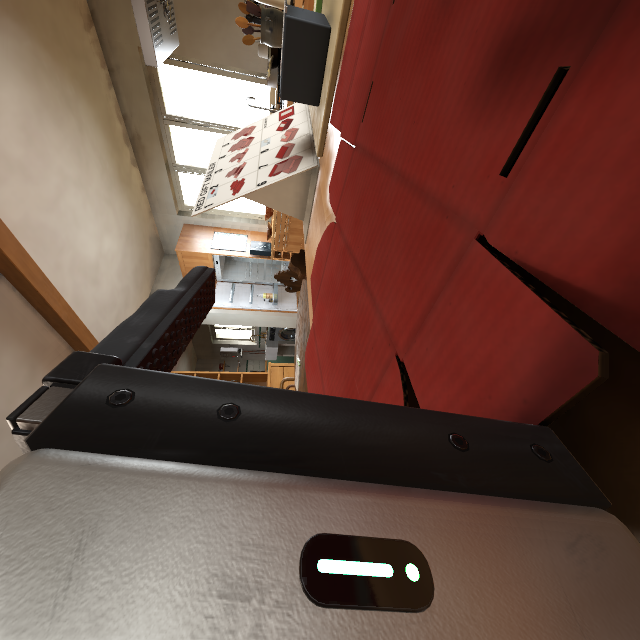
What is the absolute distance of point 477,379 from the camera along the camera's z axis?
0.10 metres

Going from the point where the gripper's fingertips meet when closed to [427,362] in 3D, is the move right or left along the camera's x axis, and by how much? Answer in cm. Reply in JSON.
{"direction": "right", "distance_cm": 5.0}

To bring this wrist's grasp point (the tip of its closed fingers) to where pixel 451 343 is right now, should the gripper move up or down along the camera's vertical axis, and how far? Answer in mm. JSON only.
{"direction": "down", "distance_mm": 18}

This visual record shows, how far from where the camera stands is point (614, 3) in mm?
77

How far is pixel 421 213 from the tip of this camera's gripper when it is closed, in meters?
0.08

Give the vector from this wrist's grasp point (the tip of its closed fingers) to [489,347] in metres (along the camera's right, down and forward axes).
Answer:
(0.057, 0.018, -0.055)

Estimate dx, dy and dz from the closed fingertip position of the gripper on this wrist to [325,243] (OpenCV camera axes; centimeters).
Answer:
(0.6, -9.3, 22.3)

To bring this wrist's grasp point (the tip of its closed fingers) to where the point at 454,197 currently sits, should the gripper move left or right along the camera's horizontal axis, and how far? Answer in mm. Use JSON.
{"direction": "right", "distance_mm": 62}

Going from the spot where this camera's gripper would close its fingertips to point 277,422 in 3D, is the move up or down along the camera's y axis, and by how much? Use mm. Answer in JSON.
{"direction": "down", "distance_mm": 29}

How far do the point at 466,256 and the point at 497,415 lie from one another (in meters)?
0.07

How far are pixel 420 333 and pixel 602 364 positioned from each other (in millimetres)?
83

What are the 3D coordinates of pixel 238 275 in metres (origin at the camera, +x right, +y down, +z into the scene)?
(-1.305, -0.713, 4.547)

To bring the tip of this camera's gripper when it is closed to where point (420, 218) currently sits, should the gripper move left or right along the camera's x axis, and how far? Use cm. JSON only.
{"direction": "right", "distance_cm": 5.5}

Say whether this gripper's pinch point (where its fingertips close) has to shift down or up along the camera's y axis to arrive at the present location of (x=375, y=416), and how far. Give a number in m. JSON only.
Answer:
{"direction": "down", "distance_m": 0.030}

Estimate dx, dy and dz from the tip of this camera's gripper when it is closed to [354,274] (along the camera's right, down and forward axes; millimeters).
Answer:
(30, -33, 101)

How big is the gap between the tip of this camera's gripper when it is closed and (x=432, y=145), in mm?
106

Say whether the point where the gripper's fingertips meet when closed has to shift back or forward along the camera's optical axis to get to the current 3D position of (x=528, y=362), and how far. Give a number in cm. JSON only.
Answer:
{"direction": "back", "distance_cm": 7.1}

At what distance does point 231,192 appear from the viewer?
631 millimetres

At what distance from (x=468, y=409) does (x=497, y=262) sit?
0.05 m

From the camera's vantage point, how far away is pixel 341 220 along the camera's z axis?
1.023 feet
